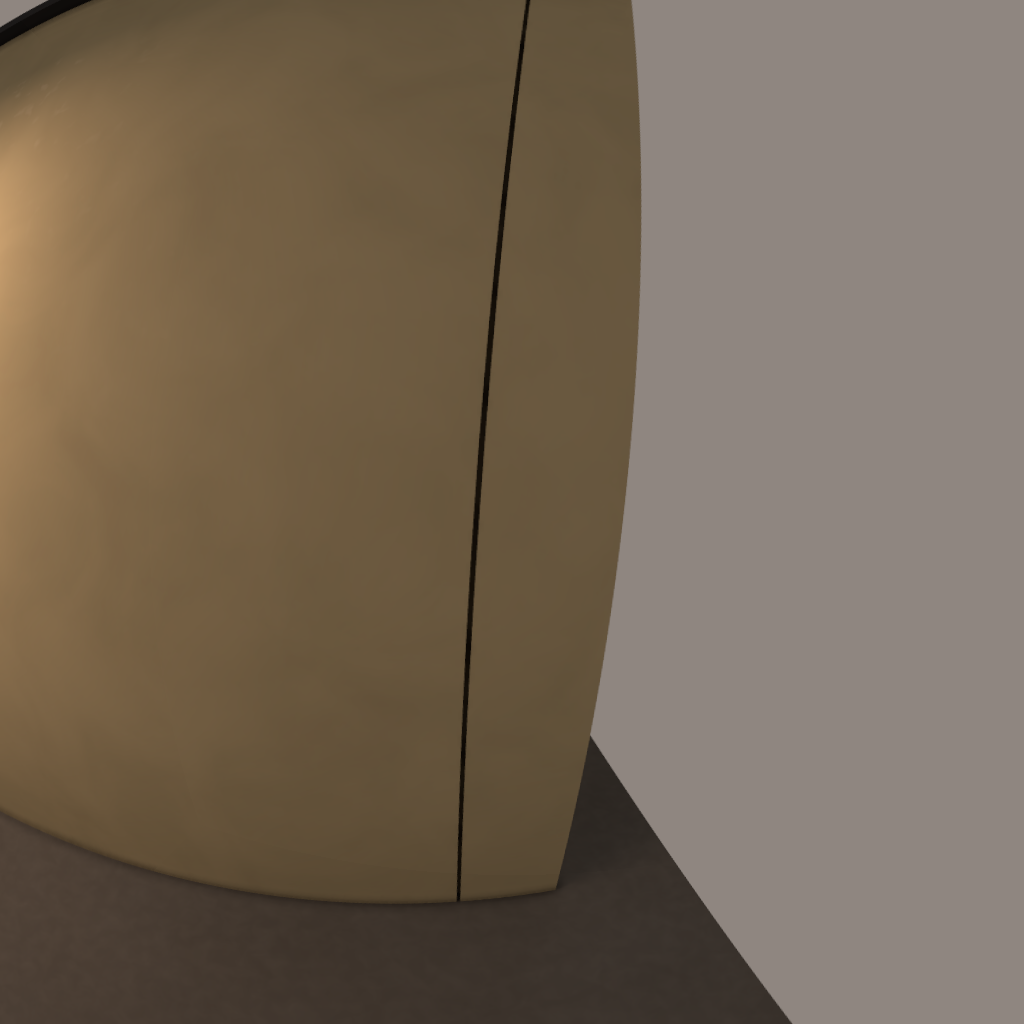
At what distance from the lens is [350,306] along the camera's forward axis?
658 millimetres

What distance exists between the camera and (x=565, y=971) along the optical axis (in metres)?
0.690

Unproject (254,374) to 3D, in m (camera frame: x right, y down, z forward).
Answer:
(-0.413, -0.221, 0.640)

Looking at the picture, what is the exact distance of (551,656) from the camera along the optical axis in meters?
0.829

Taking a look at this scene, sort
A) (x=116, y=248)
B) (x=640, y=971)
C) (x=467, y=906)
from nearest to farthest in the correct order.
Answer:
1. (x=116, y=248)
2. (x=640, y=971)
3. (x=467, y=906)

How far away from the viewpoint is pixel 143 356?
1.916 ft

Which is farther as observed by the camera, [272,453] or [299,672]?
[299,672]

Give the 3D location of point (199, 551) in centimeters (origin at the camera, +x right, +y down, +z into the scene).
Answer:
(-53.1, 6.7, 66.0)

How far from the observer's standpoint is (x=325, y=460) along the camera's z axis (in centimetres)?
68.9

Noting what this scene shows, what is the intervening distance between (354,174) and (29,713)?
4.526ft

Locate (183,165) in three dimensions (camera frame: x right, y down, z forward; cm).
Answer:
(-60.9, -64.3, 52.8)

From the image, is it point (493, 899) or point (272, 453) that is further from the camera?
point (493, 899)

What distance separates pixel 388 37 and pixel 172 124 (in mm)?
466

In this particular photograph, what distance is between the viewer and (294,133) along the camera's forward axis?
22.46 inches

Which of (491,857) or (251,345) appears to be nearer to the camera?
(251,345)

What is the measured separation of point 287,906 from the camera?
770 millimetres

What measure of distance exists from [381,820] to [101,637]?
694 millimetres

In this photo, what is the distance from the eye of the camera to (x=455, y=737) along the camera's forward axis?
0.815 metres

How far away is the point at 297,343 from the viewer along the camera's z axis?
0.649 m

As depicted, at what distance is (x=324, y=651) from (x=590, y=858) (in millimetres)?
1019

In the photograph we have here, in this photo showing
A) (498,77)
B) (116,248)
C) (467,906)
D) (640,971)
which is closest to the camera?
(116,248)

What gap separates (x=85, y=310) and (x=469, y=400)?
2.514 ft

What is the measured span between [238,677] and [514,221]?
94.8 centimetres
